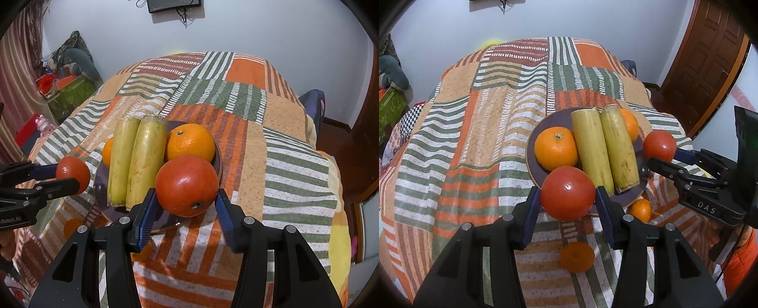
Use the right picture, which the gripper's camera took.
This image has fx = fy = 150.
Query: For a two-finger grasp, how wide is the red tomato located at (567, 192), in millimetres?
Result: approx. 45 millimetres
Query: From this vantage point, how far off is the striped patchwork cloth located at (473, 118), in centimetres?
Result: approx. 24.4 centimetres
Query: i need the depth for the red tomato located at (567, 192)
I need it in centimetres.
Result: approx. 10.8 centimetres
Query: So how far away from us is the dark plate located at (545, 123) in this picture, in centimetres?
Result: approx. 24.7 centimetres
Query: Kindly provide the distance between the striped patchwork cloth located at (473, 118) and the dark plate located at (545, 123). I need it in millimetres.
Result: approx. 153 millimetres
